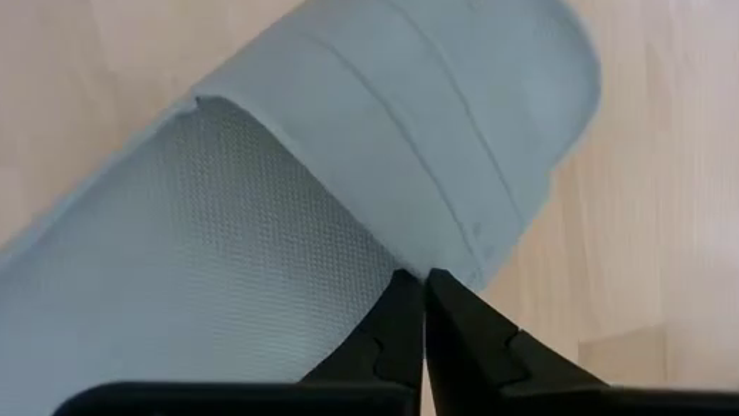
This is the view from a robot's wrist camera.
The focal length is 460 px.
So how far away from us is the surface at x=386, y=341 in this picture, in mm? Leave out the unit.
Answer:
68
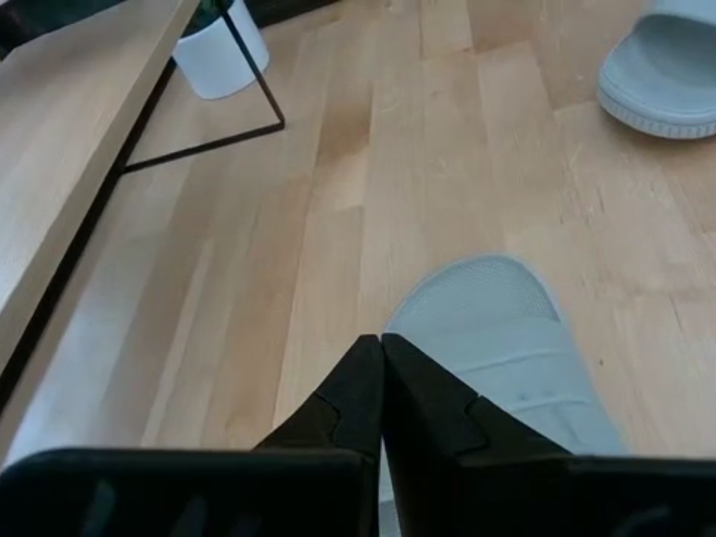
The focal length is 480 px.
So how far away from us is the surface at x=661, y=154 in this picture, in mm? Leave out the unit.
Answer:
305
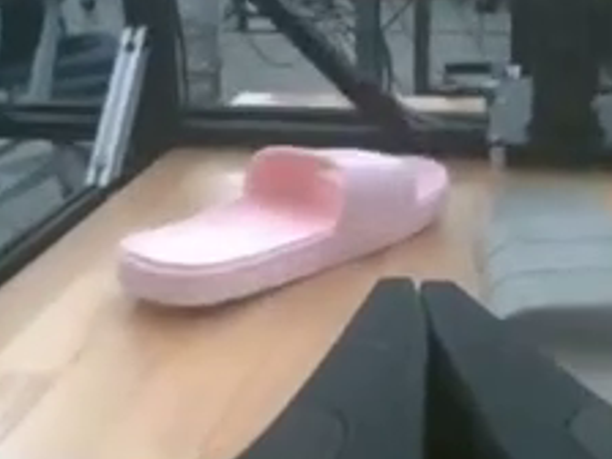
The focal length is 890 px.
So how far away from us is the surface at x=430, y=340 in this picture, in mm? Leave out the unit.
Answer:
91
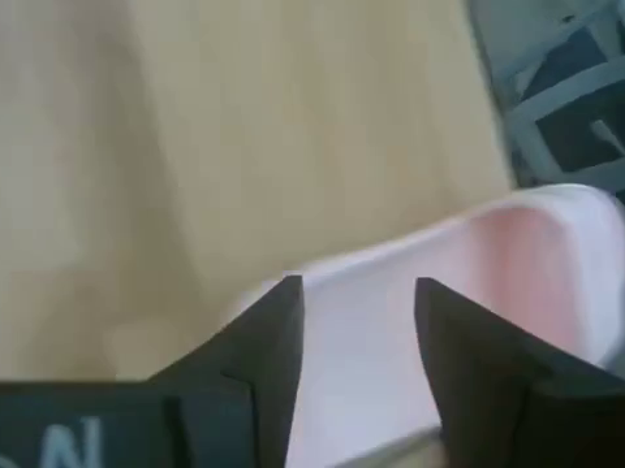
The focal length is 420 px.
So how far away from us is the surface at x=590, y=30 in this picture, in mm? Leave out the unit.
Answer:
965
